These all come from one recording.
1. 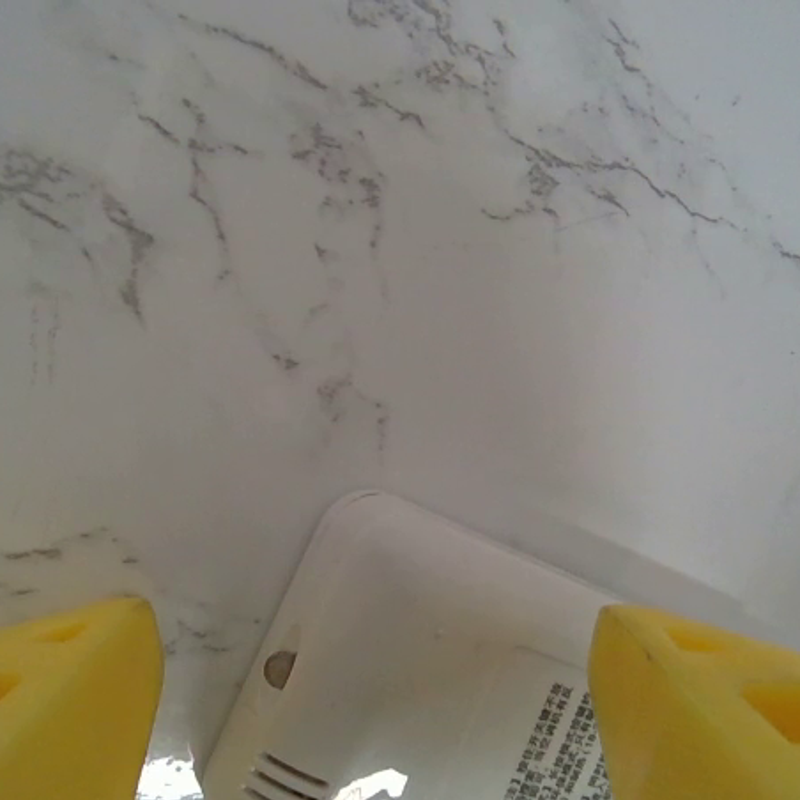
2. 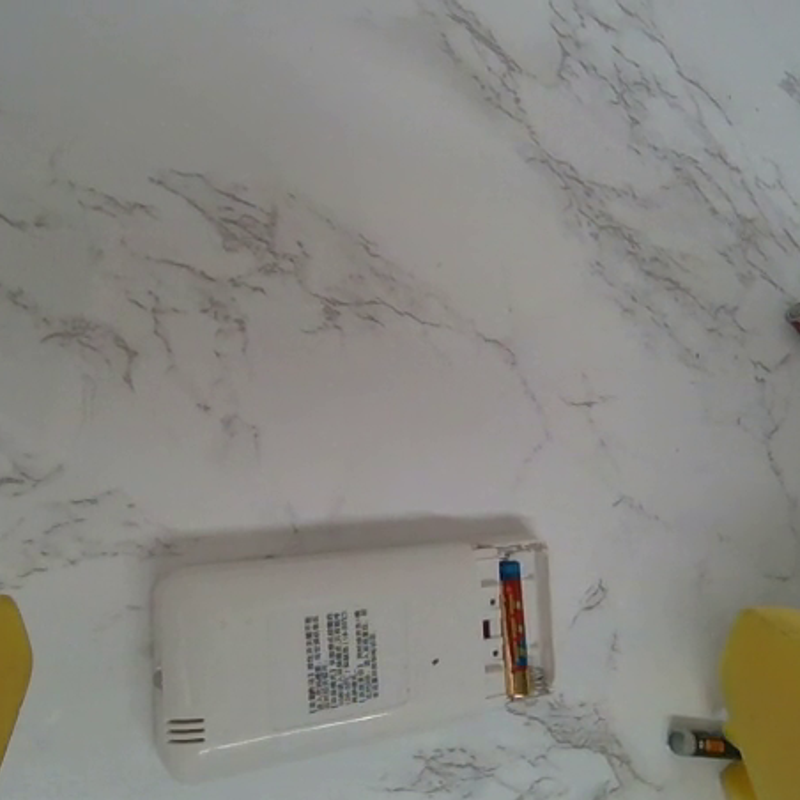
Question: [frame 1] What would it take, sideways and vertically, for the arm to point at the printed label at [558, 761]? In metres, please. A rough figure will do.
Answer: Roughly 0.03 meters to the right and 0.02 meters down.

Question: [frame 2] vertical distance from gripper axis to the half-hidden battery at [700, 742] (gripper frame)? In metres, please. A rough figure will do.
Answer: 0.16 meters down in the wrist view.

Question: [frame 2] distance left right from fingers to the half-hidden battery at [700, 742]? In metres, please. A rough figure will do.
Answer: Roughly 0.12 meters to the right for the half-hidden battery at [700, 742].

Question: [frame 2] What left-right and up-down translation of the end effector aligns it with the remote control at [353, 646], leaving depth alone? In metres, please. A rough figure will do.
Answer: Correction is 0.01 meters to the left and 0.08 meters down.

